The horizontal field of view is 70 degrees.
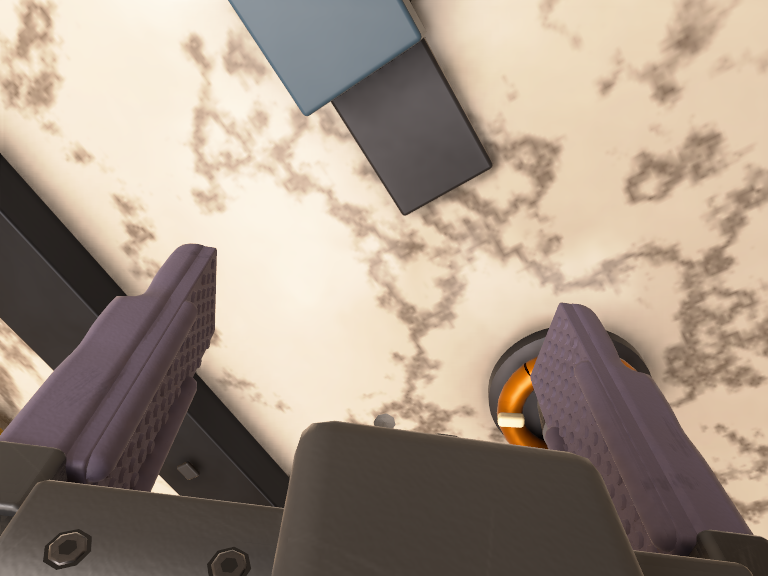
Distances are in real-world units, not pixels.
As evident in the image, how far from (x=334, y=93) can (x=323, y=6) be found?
1.19 inches

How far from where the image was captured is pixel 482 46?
0.240 metres

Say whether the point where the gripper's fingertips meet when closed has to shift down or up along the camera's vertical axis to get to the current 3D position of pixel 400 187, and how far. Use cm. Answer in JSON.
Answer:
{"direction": "up", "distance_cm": 5.7}

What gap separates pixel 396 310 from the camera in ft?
1.008

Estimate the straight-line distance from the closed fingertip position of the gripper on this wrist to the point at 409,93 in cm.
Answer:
12.9

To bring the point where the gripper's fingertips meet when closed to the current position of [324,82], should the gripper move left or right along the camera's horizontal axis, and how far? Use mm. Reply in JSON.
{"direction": "left", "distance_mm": 23}

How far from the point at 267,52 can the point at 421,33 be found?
59mm

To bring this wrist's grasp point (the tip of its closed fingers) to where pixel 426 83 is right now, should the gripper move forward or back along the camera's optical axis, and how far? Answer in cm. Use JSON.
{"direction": "forward", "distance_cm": 8.4}

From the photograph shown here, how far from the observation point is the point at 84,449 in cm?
8.5

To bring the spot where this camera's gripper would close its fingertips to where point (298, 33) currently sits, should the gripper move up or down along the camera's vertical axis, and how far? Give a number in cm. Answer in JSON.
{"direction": "up", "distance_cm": 10.3}

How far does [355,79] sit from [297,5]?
33 millimetres

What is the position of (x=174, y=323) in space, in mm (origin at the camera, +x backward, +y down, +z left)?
(-116, 7, 44)

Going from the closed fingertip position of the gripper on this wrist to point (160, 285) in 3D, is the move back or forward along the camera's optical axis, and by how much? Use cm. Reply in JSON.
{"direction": "back", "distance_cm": 3.2}

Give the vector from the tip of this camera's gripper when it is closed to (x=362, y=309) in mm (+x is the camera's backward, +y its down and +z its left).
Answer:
(-151, 4, 12)

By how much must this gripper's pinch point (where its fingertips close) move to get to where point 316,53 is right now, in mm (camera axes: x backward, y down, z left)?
(-49, -96, 25)

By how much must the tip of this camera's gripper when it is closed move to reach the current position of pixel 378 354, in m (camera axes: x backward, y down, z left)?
(-0.164, 0.031, 0.003)

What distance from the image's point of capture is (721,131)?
0.803ft

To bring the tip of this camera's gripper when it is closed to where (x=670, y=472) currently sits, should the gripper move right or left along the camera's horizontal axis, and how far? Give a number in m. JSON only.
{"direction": "right", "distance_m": 0.053}

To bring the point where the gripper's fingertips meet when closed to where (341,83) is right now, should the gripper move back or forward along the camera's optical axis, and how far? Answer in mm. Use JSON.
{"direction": "forward", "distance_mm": 53}

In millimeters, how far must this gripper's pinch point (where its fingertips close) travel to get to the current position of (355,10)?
116
